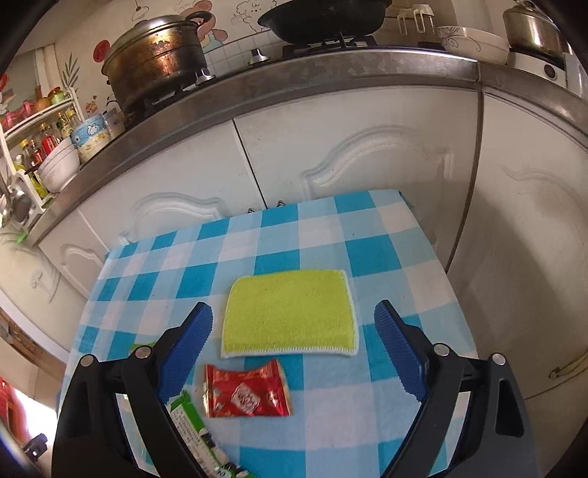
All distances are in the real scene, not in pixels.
### Say how far pixel (x=272, y=268) is from pixel (x=219, y=410).
16.9 cm

### Depth reading at pixel (x=438, y=159)?
31.5 cm

### closest to cam between pixel (x=321, y=214) and pixel (x=266, y=320)?
pixel (x=266, y=320)

### Could you estimate how far pixel (x=272, y=268) is from the camera?
26.7 cm

